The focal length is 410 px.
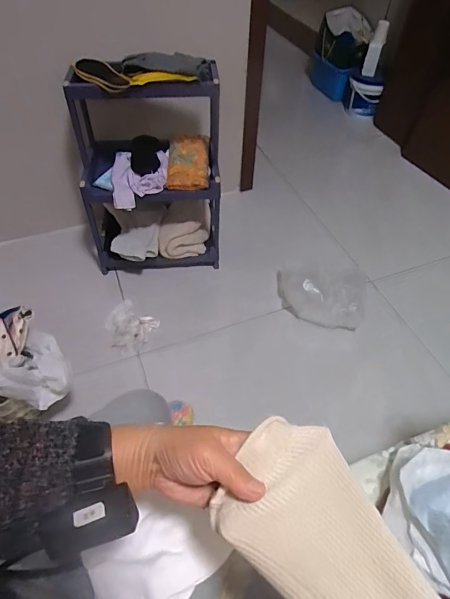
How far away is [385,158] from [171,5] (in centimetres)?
128.9

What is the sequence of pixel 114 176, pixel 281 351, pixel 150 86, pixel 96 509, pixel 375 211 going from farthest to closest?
pixel 375 211, pixel 281 351, pixel 114 176, pixel 150 86, pixel 96 509

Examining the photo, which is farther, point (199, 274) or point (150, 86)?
point (199, 274)

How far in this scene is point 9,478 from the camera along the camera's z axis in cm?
33.3

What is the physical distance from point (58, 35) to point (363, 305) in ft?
3.195

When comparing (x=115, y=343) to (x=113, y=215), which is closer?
(x=115, y=343)

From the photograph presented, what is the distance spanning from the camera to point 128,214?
1.270 meters

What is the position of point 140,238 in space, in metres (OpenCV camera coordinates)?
(-0.265, -0.193, 1.283)

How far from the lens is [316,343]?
1.228 m

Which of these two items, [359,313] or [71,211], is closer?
[359,313]

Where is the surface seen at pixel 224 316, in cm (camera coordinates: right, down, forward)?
(-0.3, 5.1, 128.8)

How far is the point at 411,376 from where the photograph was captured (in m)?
1.088

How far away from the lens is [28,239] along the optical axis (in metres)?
1.419

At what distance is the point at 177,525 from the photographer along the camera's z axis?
0.457 metres

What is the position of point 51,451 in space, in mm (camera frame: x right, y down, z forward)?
(-143, 124, 349)

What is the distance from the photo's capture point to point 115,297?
61.76 inches

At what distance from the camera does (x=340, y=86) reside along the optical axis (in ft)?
6.706

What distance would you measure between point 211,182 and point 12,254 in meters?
0.778

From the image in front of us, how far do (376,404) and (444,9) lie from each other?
1267 millimetres

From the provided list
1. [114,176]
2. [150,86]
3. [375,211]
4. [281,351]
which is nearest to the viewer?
[150,86]

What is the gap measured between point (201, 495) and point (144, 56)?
37.82 inches

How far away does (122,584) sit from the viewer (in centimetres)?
41.4

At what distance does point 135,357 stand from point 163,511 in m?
0.705
